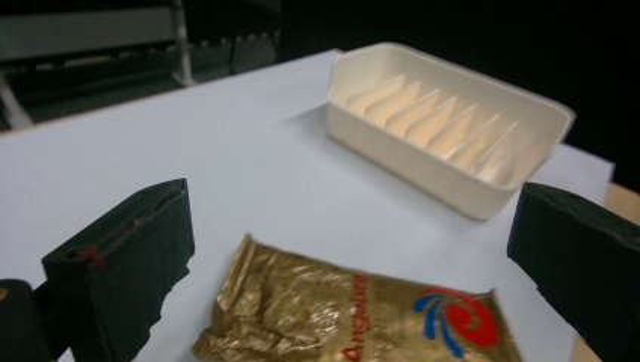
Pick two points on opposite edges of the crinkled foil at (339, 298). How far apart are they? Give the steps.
True size: about 19.6 cm
Edges: (216, 298), (495, 298)
Apparent size = 495 - 216 = 279 px
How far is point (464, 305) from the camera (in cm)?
22.6
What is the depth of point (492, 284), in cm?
26.8
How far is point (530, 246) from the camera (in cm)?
7.4
